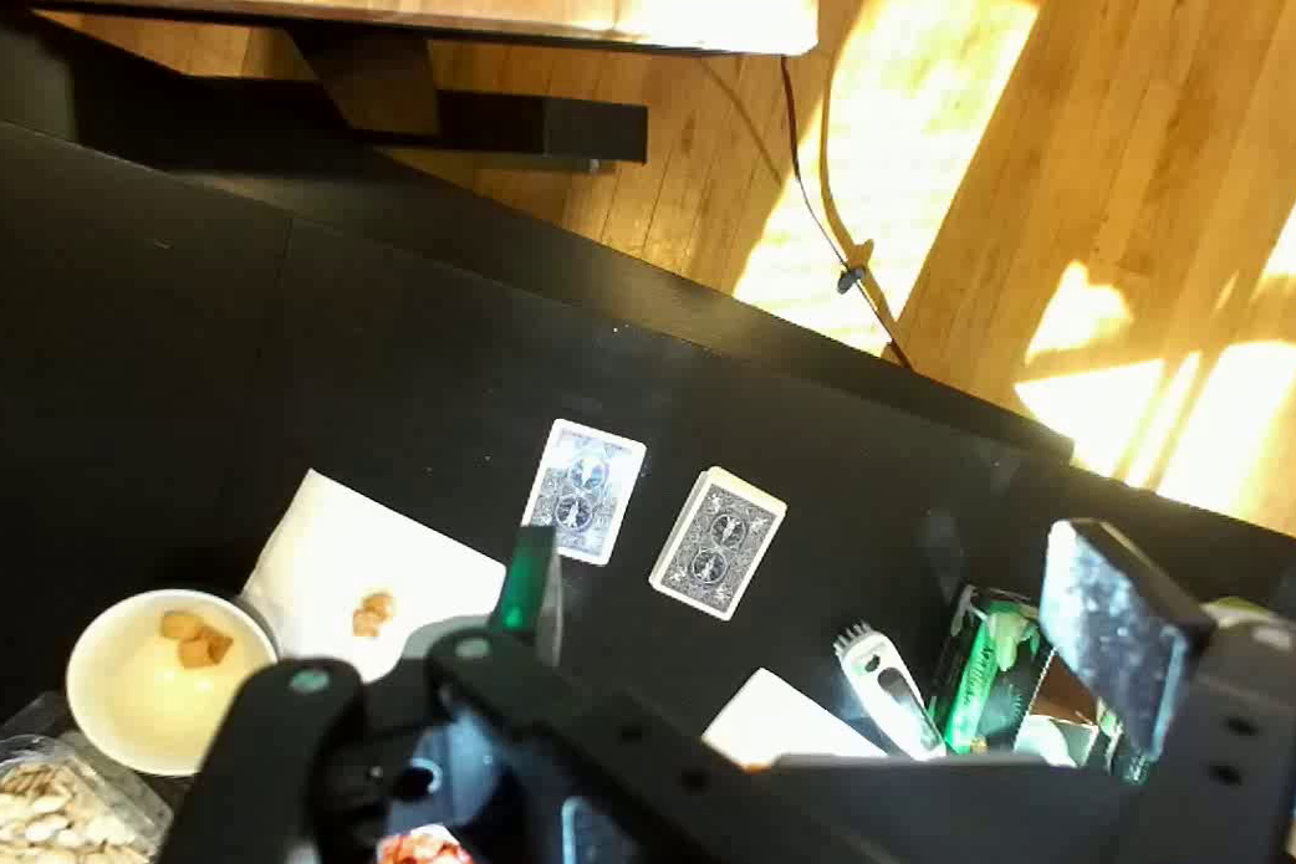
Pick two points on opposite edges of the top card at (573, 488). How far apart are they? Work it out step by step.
Real span ≈ 6.6 cm
Edge pixels: (535, 476), (626, 507)
Span in the image = √((626 − 535)² + (507 − 476)²) = 96 px
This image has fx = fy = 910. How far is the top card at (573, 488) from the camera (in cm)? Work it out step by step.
Distance = focal length × real span / span in the image = 910 × 6.6 / 96 = 62.6 cm
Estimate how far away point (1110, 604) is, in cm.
13.9
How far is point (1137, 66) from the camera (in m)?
1.528
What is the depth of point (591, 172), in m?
1.359
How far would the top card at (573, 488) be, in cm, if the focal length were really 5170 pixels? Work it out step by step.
Distance = focal length × real span / span in the image = 5170 × 6.6 / 96 = 355.4 cm
